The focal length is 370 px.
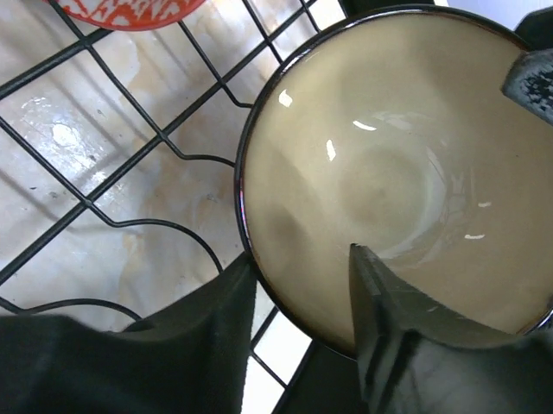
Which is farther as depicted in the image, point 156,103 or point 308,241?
point 156,103

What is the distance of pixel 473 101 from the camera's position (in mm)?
131

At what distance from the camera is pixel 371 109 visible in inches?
5.48

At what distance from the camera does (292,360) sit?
0.22 metres

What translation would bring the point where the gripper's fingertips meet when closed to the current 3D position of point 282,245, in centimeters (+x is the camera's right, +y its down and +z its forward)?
(-1.0, -0.6, -1.5)

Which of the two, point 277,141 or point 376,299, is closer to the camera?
point 376,299

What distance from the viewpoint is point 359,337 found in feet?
0.35

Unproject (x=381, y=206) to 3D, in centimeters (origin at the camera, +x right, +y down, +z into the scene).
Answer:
(4.2, 0.0, 14.7)

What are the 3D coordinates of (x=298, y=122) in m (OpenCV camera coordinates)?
(0.008, -0.030, 0.135)

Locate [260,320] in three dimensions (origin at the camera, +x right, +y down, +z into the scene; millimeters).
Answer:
(-8, 61, 201)

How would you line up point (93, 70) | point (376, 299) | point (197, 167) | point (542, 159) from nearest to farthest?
point (376, 299)
point (542, 159)
point (93, 70)
point (197, 167)

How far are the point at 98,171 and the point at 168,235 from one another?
0.128ft

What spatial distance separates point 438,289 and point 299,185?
0.07m

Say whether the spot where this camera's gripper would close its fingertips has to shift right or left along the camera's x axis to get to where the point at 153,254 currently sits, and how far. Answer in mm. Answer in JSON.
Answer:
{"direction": "left", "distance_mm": 65}

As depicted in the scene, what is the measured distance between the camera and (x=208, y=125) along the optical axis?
0.18 metres

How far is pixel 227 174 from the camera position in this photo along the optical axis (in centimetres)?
18.8

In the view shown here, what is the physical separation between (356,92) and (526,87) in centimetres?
5.5

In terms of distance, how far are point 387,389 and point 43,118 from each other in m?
0.14

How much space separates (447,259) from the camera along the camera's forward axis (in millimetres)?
141

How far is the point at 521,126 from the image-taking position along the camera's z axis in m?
0.13

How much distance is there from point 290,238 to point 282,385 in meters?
0.12

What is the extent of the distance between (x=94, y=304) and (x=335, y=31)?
13.3 centimetres

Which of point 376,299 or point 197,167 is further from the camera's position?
point 197,167

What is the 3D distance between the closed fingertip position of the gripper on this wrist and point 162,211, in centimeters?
6.7

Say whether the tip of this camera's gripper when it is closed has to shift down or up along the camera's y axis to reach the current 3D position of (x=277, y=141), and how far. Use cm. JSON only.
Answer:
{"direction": "up", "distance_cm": 4.2}

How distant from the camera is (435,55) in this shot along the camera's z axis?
0.13m

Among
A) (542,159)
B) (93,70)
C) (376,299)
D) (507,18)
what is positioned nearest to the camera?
(376,299)
